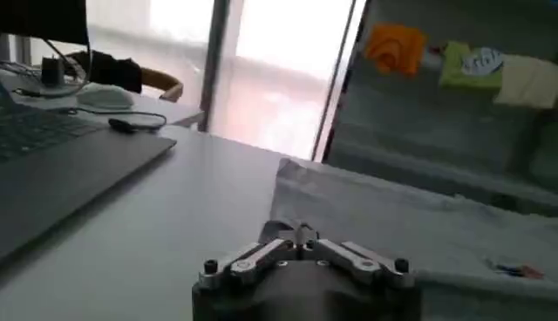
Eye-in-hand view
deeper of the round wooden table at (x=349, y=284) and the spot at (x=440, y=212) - No round wooden table in view.
Euclidean the spot at (x=278, y=119)–the table at (x=200, y=192) - 1.371 m.
the spot at (x=201, y=199) depth value - 0.318 m.
